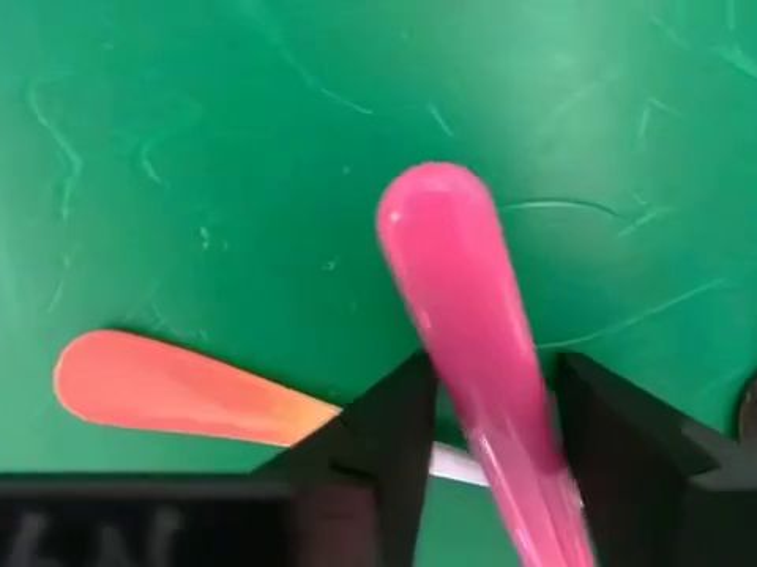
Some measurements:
If the orange handle at pixel [175, 391] and the pink-handled fork at pixel [473, 340] were packed into a tray keeping their left-to-right order from the photo, which end would the orange handle at pixel [175, 391] go in, right or left?
Answer: Left.
To have a horizontal scan of the image reach the orange handle at pixel [175, 391] only after the pink-handled fork at pixel [473, 340], should it begin at the right or left edge?
Answer: Right.
